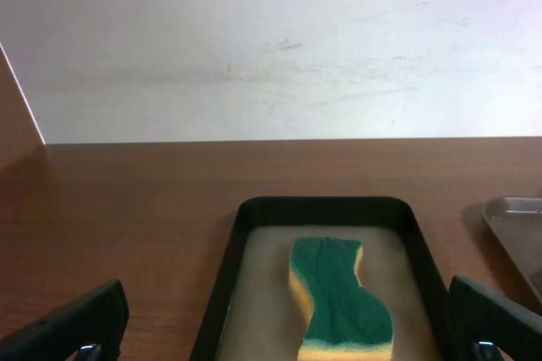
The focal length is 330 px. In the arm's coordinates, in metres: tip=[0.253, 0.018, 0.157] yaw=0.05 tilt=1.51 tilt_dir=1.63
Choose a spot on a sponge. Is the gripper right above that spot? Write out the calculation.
Sponge: pixel (349, 320)
Where the gripper would land: below the picture
Error right in the picture ≈ 0.041 m
Error up in the picture ≈ 0.096 m
Picture right, in the arm's axes = (cos(yaw), sin(yaw)) = (cos(0.05), sin(0.05)) = (0.999, 0.050)
Picture up, in the arm's axes = (-sin(yaw), cos(yaw)) = (-0.050, 0.999)
Move = error right · picture right + error up · picture up = 0.041 · (0.999, 0.050) + 0.096 · (-0.050, 0.999) = (0.036, 0.098) m
New position = tip + move = (0.253, 0.018) + (0.036, 0.098) = (0.289, 0.116) m
Length of the move = √(0.036² + 0.098²) = 0.104 m
Lined up (within 0.02 m)? 0.104 ≥ 0.02, so no
